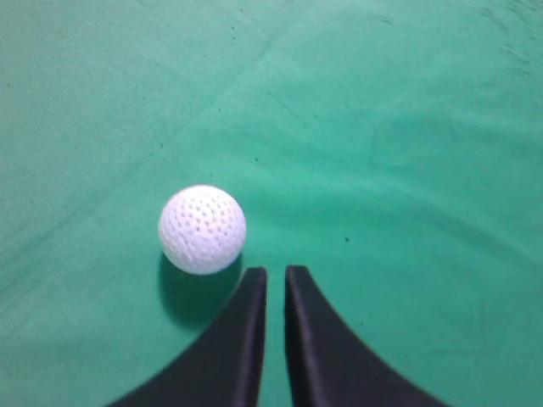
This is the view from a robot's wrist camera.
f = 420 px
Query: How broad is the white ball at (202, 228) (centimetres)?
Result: Approx. 4 centimeters
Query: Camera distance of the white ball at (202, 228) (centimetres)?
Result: Approx. 17 centimeters
